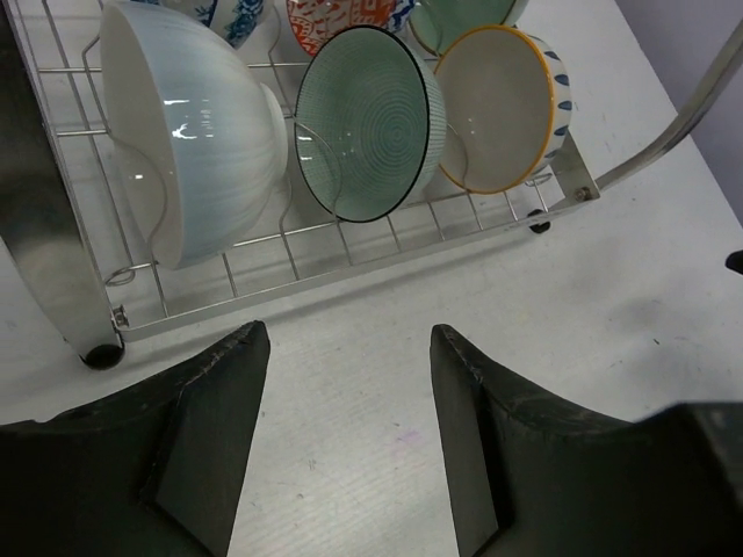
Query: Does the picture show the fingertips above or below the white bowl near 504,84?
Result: The fingertips appear below the white bowl near 504,84 in the picture.
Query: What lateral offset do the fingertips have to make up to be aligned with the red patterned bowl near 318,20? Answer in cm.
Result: Just about 3.0 cm to the left.
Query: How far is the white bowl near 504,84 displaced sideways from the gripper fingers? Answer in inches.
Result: Approximately 3.8 in to the right.
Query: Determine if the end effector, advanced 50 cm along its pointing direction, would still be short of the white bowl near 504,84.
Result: No
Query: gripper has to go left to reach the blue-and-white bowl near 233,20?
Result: Yes
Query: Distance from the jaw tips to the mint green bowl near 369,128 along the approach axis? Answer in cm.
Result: It's 16.7 cm.
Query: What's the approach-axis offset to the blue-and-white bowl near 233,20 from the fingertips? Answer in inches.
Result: Around 6.9 in forward.
